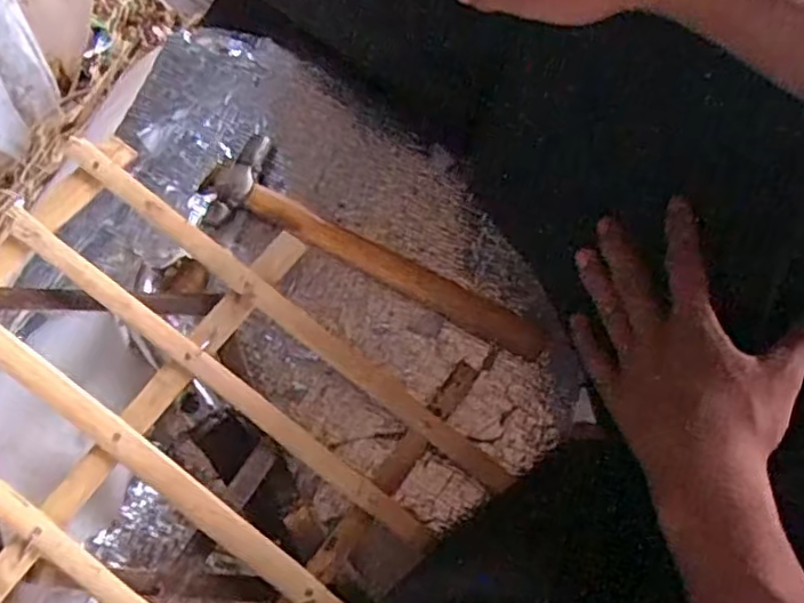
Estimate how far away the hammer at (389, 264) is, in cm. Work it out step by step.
Edges: (198, 189), (545, 336)
Physical size across the view ≈ 28.4 cm
Size in pixels = sqrt((545 - 198)^2 + (336 - 189)^2) = 377 px
Focal length ≈ 700 px
Distance from the camera = focal length * physical size / size in pixels = 700 * 28.4 / 377 = 52.7 cm
